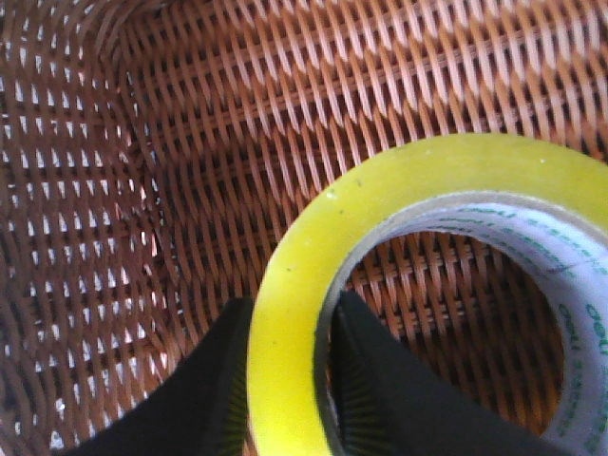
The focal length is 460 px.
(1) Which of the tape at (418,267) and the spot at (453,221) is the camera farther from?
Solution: The tape at (418,267)
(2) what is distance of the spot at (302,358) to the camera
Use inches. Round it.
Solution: 4 inches
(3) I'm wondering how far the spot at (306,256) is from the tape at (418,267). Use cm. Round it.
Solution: 8 centimeters
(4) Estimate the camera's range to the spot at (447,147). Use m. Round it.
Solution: 0.10 meters
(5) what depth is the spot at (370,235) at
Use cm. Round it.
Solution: 10 centimeters
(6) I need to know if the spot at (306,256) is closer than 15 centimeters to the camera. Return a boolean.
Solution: True
